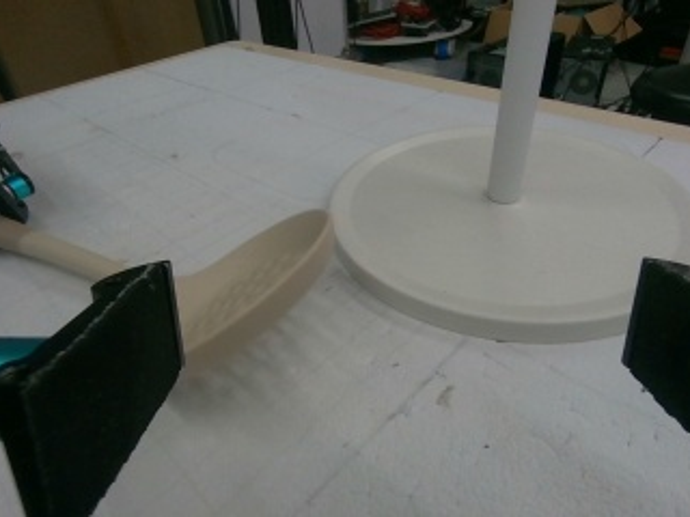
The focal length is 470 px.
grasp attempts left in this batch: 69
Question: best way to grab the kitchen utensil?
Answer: Grip it by the handle.

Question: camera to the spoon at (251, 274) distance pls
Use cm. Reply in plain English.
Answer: 22.9 cm.

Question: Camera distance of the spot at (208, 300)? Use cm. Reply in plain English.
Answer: It's 22.5 cm away.

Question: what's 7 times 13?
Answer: 7 times 13 is 91.

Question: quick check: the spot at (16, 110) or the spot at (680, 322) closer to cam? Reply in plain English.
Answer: Should be the spot at (680, 322).

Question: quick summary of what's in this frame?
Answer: A beige slotted spoon lies next to a round white base with an upright pole on a white work surface, with dark gripper fingers in the foreground and workshop clutter behind.

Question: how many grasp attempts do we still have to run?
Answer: There are 69 grasp attempts left.

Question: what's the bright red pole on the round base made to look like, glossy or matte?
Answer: The pole is white, not bright red.

